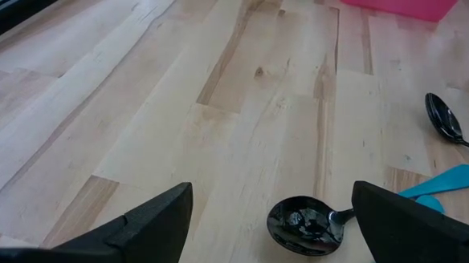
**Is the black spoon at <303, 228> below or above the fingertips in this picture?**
In the picture, the black spoon at <303, 228> is below the fingertips.

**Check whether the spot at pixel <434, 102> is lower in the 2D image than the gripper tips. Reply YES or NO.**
NO.

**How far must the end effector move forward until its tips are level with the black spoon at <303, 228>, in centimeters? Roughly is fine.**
3 centimeters or so.

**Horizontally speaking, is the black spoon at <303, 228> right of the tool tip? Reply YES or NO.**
YES

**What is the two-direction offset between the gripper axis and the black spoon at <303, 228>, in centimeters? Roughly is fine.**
It's 2 centimeters right and 4 centimeters down in the gripper's frame.

